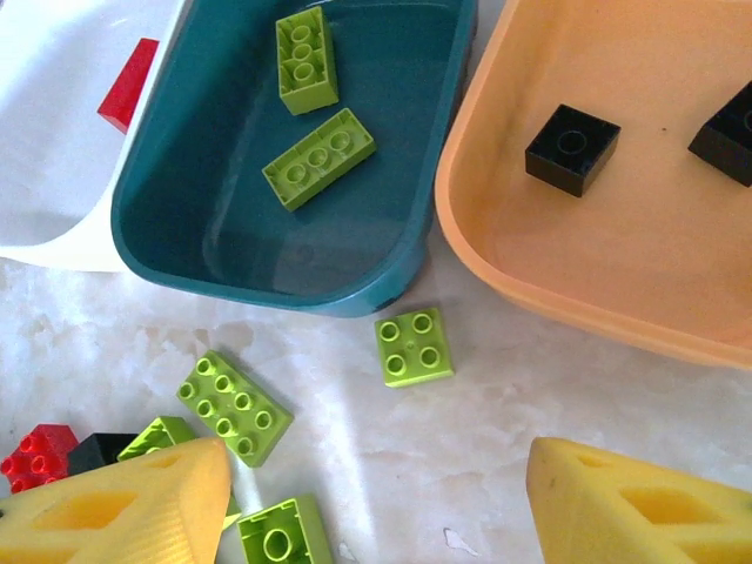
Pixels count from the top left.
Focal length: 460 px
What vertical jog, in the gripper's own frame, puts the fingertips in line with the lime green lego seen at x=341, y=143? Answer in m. up by 0.029 metres
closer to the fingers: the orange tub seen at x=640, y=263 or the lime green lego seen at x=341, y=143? the orange tub
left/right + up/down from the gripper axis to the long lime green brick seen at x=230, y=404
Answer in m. left by 0.077 metres and down by 0.090 metres
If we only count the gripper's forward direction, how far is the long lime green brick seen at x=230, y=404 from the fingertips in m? about 0.124 metres
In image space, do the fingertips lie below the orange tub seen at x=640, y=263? yes
